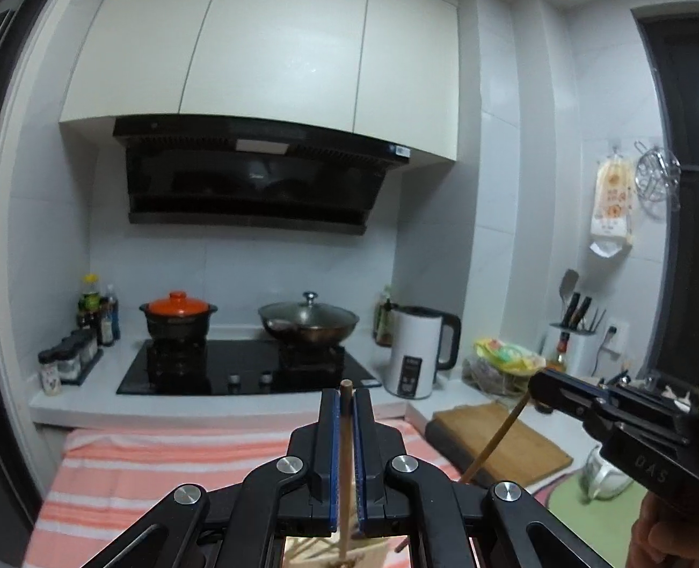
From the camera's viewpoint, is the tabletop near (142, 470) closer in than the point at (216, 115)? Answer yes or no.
Yes
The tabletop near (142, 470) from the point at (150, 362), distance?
That's roughly 394 mm.
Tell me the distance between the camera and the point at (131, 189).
The depth is 881 mm.
